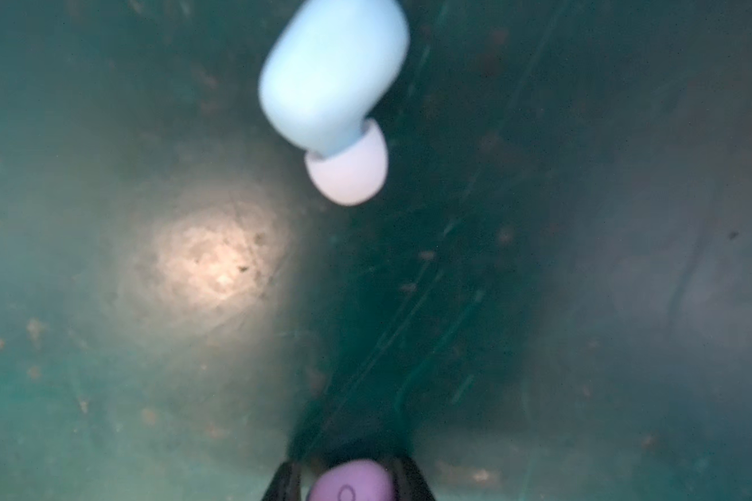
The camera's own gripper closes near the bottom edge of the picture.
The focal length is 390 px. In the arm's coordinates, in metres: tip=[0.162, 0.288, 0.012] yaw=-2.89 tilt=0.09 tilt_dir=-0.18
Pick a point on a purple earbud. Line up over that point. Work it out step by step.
Purple earbud: at (347, 499)
Going straight down, the gripper lands at: (359, 487)
Gap right in the image ≈ -0.002 m
Gap up in the image ≈ 0.007 m, after correcting for the viewing angle (in raw pixels, the point is below the landing spot)
Image right, in the arm's axes = (cos(yaw), sin(yaw)) = (cos(-2.89), sin(-2.89)) = (-0.969, -0.249)
Image up, in the arm's axes = (-sin(yaw), cos(yaw)) = (0.249, -0.969)
Move = gap right × image right + gap up × image up = -0.002 × (-0.969, -0.249) + 0.007 × (0.249, -0.969) = (0.004, -0.006) m
Target = tip + move = (0.162, 0.288) + (0.004, -0.006) = (0.166, 0.282) m
Distance to move = √(0.004² + (-0.006)²) = 0.007 m
Lined up to begin with (within 0.02 m)? 0.007 < 0.02, so yes
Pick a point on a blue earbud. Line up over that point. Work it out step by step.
Blue earbud: at (333, 74)
Going straight down, the gripper lands at: (359, 487)
Gap right in the image ≈ -0.005 m
Gap up in the image ≈ 0.086 m
Image right, in the arm's axes = (cos(yaw), sin(yaw)) = (cos(-2.89), sin(-2.89)) = (-0.969, -0.249)
Image up, in the arm's axes = (-sin(yaw), cos(yaw)) = (0.249, -0.969)
Move = gap right × image right + gap up × image up = -0.005 × (-0.969, -0.249) + 0.086 × (0.249, -0.969) = (0.026, -0.082) m
Target = tip + move = (0.162, 0.288) + (0.026, -0.082) = (0.188, 0.206) m
Distance to move = √(0.026² + (-0.082)²) = 0.086 m
Lined up to begin with (within 0.02 m)? 0.086 ≥ 0.02, so no
